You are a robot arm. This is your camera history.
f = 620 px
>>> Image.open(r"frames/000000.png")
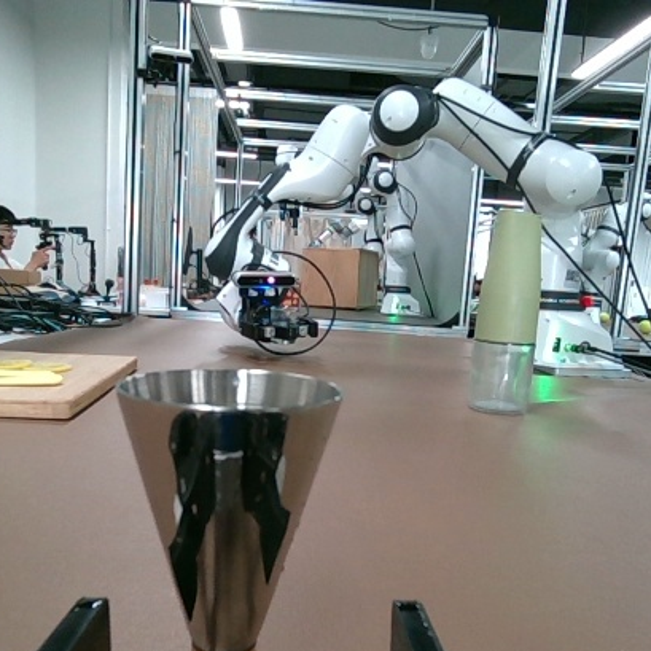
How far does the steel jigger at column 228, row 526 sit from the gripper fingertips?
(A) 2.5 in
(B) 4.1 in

A

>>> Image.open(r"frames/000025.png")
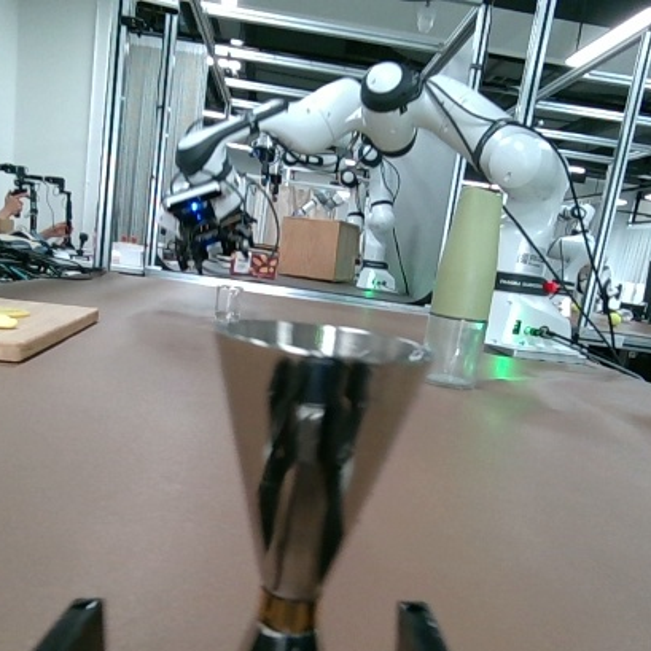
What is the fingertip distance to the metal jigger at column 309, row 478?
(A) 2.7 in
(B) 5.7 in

A

